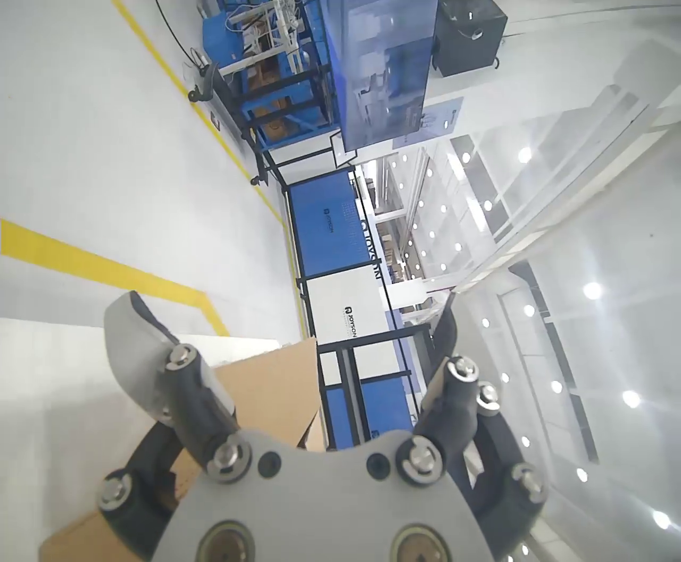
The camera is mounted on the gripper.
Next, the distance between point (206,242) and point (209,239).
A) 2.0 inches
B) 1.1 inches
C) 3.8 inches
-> A
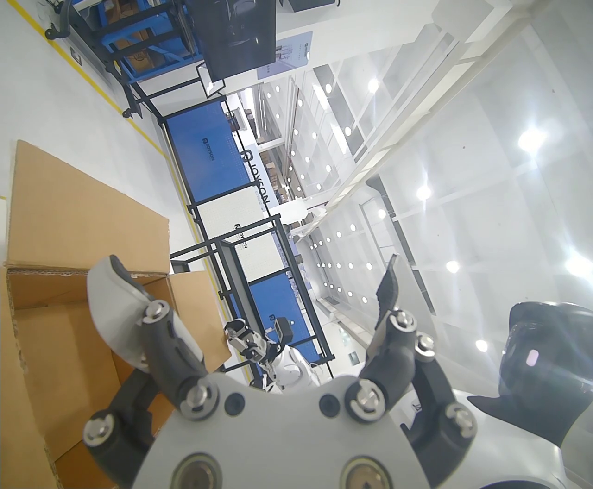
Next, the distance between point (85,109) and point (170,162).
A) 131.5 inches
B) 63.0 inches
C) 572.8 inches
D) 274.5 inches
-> B
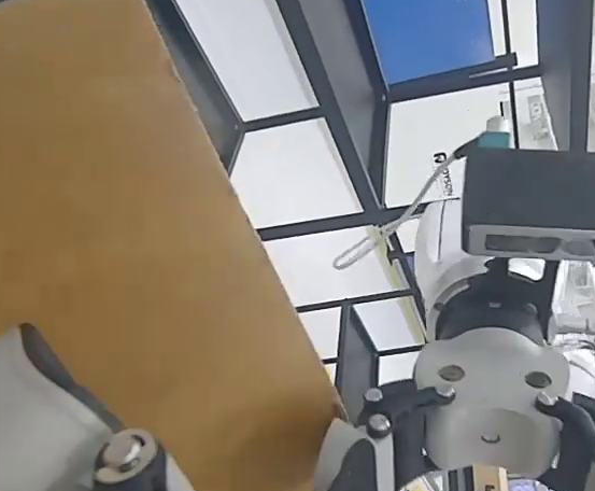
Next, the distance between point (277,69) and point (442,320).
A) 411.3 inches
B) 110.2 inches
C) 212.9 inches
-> B
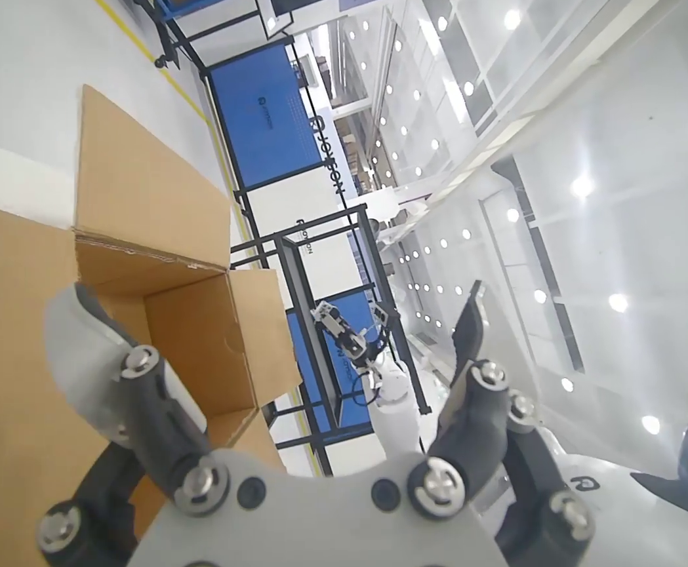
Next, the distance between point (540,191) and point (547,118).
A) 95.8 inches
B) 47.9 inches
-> B
